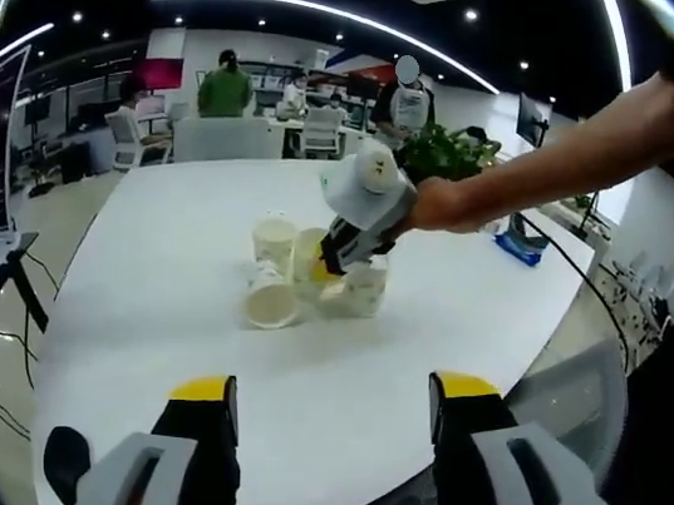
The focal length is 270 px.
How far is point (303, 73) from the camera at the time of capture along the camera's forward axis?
11.970 ft

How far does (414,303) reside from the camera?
0.45 m

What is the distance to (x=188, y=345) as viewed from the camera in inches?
11.58

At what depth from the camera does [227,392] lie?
0.279 ft

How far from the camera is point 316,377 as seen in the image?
0.979ft

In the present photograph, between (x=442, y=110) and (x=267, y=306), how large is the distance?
240.15 inches

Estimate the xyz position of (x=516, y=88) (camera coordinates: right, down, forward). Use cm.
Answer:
(342.0, -312.3, 343.4)

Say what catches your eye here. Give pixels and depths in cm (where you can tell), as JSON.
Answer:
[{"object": "bare forearm", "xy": [551, 167]}, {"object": "table", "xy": [175, 330], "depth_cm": 30.7}]

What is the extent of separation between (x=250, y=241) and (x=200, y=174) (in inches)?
20.84

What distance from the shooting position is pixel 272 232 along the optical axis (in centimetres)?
41.5

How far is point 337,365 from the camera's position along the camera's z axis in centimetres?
32.0

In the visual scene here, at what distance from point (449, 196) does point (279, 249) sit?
25.9 cm

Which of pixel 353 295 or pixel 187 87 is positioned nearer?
pixel 353 295

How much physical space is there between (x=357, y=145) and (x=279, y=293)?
288.8 cm

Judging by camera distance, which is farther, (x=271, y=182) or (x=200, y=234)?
(x=271, y=182)

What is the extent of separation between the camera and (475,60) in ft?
10.91

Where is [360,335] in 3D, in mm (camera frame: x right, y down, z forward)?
(35, 120, 371)

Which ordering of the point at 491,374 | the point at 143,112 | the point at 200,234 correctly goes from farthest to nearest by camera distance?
1. the point at 143,112
2. the point at 200,234
3. the point at 491,374
